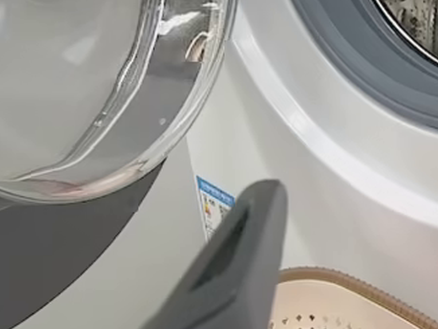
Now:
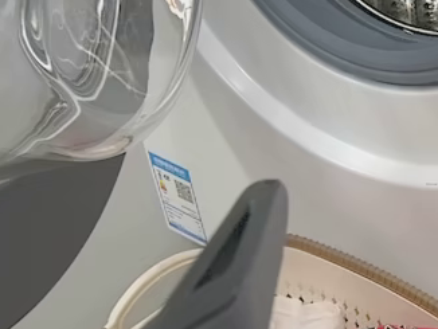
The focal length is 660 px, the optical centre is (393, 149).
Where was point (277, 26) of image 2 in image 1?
[335, 66]
